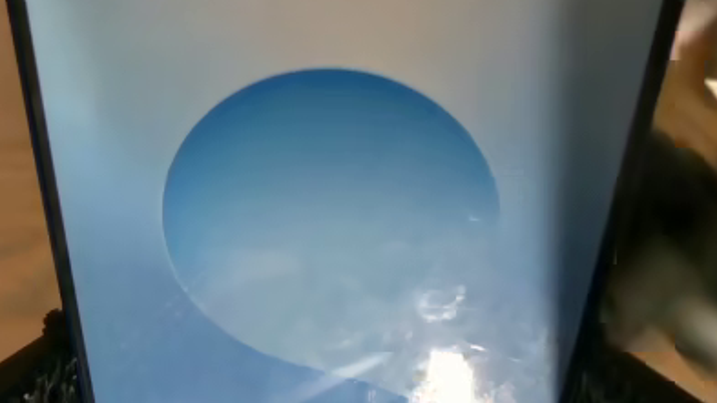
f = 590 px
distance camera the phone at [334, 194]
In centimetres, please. 7.8 centimetres
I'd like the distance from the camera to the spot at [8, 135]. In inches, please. 6.0 inches
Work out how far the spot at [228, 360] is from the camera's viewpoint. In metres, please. 0.089 metres
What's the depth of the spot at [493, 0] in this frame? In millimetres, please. 67 millimetres
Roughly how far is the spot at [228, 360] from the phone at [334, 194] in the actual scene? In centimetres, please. 3.1 centimetres
